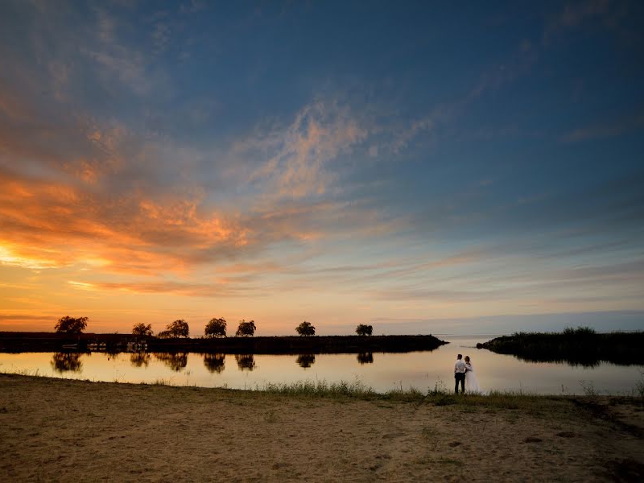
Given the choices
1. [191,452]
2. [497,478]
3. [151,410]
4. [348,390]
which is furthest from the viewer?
[348,390]

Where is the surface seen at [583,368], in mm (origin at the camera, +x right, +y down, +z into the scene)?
(28613, 14055, 42631)

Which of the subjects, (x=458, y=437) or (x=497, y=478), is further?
(x=458, y=437)

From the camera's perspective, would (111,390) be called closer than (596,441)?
No

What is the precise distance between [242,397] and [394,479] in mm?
11925

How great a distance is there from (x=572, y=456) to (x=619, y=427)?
484 cm

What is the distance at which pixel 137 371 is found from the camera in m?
41.2

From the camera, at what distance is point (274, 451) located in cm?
1042

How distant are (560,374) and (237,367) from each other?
118 ft

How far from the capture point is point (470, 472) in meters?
8.69

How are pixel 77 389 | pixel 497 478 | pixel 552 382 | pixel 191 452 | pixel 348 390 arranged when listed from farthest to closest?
pixel 552 382
pixel 348 390
pixel 77 389
pixel 191 452
pixel 497 478

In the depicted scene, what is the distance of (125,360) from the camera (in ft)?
190

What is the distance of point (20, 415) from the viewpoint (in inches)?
490

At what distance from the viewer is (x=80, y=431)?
11.5 m

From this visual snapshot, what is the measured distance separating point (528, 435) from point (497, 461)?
2.85 metres

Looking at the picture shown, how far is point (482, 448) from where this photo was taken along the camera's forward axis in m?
10.4

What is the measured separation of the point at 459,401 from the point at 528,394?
17.9 ft

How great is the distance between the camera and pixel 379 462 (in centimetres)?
955

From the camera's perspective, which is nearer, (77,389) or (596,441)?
(596,441)

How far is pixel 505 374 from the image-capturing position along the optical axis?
39.4 meters

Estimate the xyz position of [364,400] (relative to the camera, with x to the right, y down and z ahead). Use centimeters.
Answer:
(200, 768, 1837)

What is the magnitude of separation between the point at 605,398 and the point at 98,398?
22640mm

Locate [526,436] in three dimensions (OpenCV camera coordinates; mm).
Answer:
(6041, 5808, 11438)
